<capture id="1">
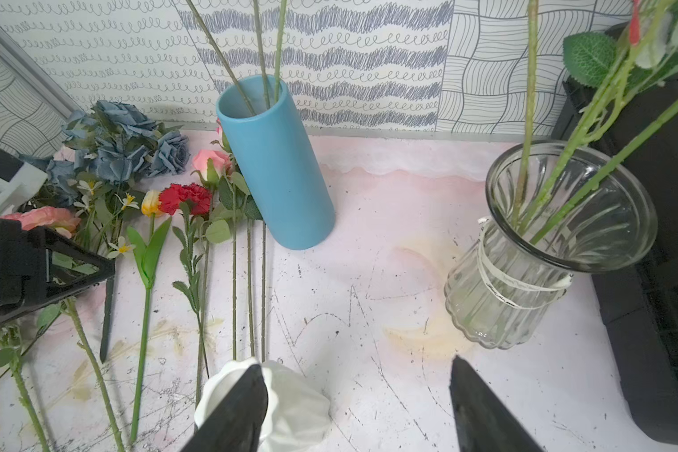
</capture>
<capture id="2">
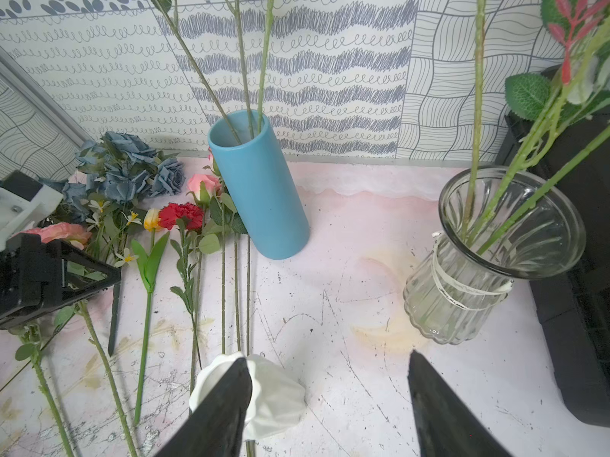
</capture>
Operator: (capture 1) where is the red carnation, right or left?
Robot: left
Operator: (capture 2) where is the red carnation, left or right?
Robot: left
